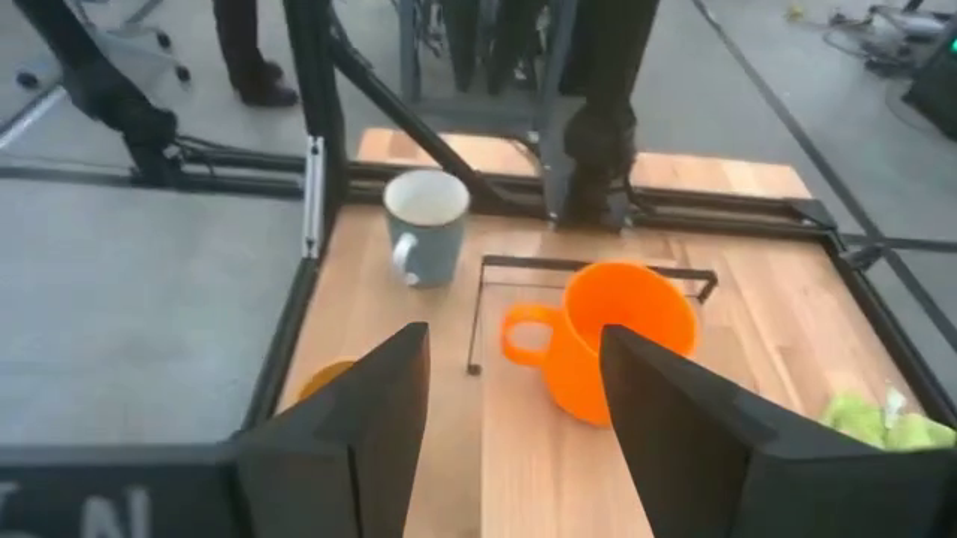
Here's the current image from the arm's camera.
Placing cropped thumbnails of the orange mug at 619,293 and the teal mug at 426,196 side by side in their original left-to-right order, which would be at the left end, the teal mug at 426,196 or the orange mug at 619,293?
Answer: The teal mug.
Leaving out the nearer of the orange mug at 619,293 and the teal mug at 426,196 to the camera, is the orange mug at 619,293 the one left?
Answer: No.
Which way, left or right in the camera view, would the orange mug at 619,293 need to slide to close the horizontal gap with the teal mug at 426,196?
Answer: Left.
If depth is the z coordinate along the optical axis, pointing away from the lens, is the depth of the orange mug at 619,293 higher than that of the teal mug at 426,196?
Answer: No.
